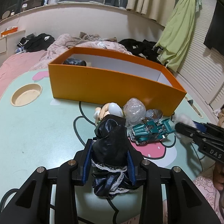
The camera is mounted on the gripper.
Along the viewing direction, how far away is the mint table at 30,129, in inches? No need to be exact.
Maybe 5 inches.
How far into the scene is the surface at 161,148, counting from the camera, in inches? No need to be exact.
Close to 6 inches.
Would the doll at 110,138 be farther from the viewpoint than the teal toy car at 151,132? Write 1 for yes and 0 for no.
0
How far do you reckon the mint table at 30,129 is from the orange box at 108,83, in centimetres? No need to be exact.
Looks like 13 centimetres.
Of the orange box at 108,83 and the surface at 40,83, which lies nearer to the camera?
the orange box at 108,83
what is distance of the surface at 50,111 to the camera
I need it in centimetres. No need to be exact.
The camera is 15 centimetres from the surface at 50,111.
